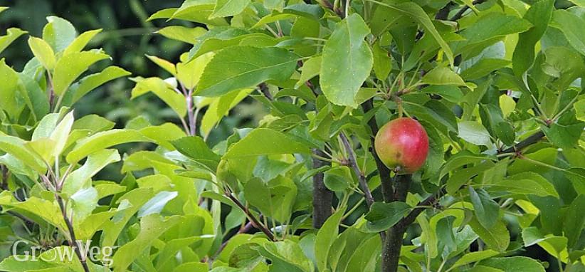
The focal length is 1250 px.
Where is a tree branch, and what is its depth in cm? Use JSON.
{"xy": [442, 191], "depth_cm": 140.3}
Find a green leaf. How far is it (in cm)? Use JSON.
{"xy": [245, 69], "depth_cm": 127.5}
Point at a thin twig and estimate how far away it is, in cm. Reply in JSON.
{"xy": [356, 169], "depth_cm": 146.1}
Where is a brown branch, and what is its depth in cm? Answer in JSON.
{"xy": [378, 161], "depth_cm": 135.6}
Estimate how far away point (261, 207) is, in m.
1.54
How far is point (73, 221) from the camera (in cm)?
138.1
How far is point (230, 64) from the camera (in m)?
1.27
